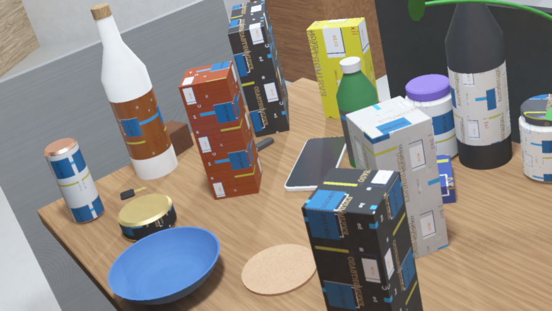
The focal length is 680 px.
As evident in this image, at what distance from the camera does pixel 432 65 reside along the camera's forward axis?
1447 mm

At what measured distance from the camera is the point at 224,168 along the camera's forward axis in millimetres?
1046

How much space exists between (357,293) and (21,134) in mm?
995

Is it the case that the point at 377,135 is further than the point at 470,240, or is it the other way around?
the point at 470,240

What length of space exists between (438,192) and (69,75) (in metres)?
0.91

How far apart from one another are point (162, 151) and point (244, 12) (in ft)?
0.96

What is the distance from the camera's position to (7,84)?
1.37m

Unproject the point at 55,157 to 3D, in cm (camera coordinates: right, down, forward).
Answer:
(-33.7, 0.3, 104.5)

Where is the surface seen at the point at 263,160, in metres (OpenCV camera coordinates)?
(-0.021, 0.009, 1.153)

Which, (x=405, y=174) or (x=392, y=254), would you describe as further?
(x=405, y=174)

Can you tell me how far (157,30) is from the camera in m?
1.52

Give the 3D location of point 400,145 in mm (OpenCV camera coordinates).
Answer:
(139, -11, 765)

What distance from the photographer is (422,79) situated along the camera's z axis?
1005 millimetres

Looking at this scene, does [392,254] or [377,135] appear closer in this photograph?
[392,254]

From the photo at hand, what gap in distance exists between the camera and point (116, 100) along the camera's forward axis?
1121mm

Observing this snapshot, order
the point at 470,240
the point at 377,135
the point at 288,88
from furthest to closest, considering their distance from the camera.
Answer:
the point at 288,88 → the point at 470,240 → the point at 377,135

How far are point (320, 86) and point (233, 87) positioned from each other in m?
0.25

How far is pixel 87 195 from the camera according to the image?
42.76 inches

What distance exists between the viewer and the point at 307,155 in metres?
1.12

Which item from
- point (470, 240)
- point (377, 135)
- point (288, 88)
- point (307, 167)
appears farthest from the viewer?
point (288, 88)

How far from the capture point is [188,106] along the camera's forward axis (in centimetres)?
99.9

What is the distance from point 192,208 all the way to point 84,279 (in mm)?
641

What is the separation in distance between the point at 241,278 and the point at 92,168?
74.7 centimetres
